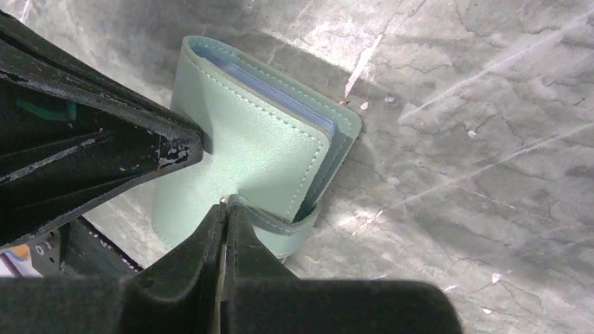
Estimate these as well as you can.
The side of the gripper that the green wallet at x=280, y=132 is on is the right.
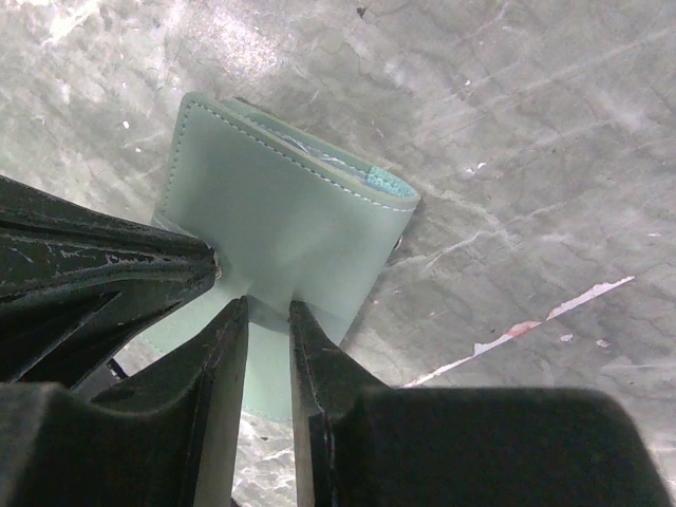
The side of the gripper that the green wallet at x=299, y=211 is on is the right.
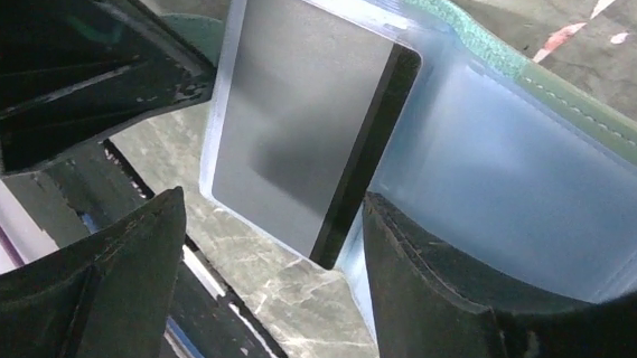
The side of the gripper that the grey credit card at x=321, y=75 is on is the right.
